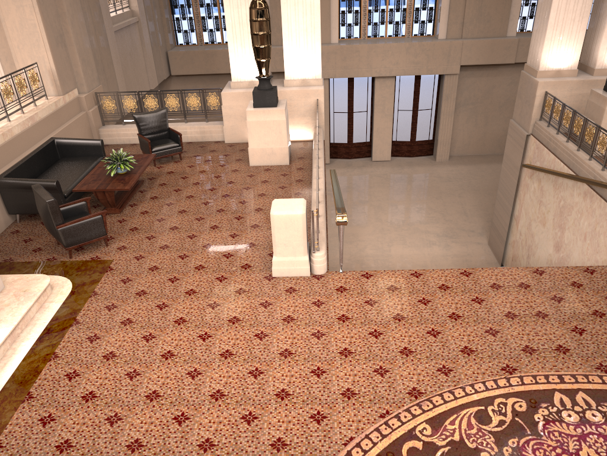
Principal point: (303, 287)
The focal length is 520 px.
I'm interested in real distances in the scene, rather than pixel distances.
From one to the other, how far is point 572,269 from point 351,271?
2.53 m

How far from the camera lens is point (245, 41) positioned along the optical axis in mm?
9603

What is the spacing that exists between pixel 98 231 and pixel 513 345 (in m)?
5.10

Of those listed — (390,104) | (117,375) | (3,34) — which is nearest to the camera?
(117,375)

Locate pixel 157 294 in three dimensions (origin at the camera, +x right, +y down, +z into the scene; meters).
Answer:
(-1.64, 0.08, 5.90)

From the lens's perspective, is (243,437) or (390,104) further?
(390,104)

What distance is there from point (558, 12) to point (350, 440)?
29.4 ft

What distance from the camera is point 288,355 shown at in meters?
4.93

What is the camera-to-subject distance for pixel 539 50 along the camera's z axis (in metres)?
9.74

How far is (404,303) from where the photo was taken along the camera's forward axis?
5.57 metres

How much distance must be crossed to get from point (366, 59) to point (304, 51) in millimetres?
6709

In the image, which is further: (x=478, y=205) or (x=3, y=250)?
(x=478, y=205)

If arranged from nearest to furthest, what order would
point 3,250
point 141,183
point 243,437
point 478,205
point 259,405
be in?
1. point 243,437
2. point 259,405
3. point 3,250
4. point 141,183
5. point 478,205

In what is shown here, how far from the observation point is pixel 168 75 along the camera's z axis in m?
16.0

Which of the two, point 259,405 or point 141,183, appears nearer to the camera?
point 259,405

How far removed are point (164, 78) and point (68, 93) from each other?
21.6ft

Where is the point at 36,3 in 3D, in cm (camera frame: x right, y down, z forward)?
(-446, -475, 872)

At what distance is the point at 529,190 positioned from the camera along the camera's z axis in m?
10.2

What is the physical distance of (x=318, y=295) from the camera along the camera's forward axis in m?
5.75

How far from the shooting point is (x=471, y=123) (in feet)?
56.6

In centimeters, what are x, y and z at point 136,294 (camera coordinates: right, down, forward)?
(-189, 7, 592)

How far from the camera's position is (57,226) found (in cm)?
636

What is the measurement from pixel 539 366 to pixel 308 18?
754 cm
